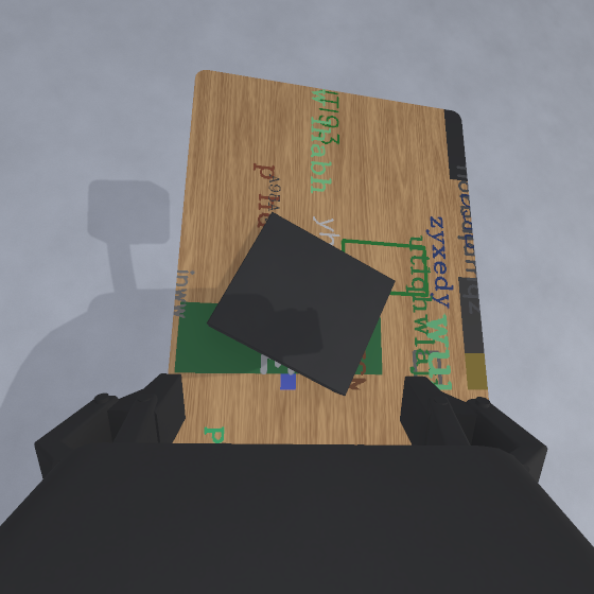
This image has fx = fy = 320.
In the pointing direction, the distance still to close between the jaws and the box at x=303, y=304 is 114 mm.
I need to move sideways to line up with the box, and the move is 7 mm to the right.
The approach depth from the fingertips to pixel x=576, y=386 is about 148 mm.
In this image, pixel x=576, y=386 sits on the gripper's right.
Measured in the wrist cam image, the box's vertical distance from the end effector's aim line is 6 mm up.
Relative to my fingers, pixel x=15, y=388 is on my left.
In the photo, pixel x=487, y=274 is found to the right of the gripper.
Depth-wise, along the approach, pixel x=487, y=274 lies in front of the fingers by 184 mm.
